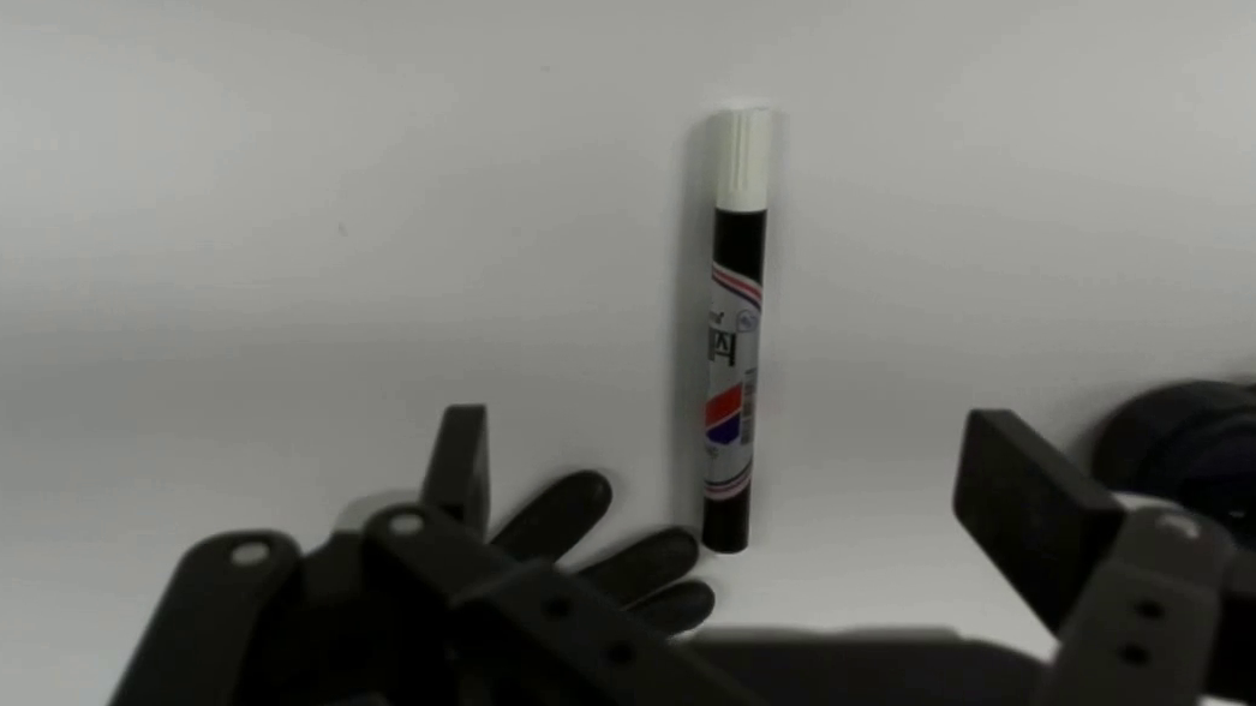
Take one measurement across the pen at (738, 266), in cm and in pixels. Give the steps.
True span ≈ 14.4 cm
Opposite edges: (731, 551), (743, 109)
Apparent span = √((743 − 731)² + (551 − 109)²) = 442 px
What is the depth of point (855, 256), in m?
0.271
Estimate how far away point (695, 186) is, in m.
0.266
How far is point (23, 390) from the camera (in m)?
0.302
